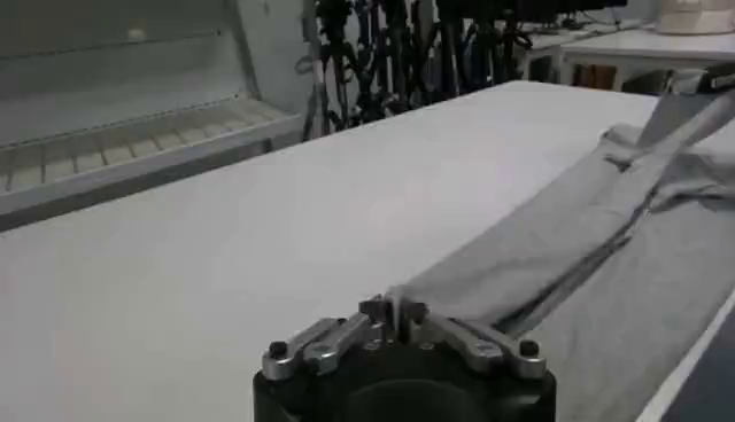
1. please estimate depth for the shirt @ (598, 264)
Maybe 33.9 cm.
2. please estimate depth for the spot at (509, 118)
Maybe 71.7 cm.
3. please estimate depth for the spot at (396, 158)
Maybe 59.1 cm.
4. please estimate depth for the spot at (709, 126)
Maybe 43.6 cm.
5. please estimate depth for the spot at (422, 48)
Maybe 159.2 cm.
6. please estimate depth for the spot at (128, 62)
Maybe 107.2 cm.
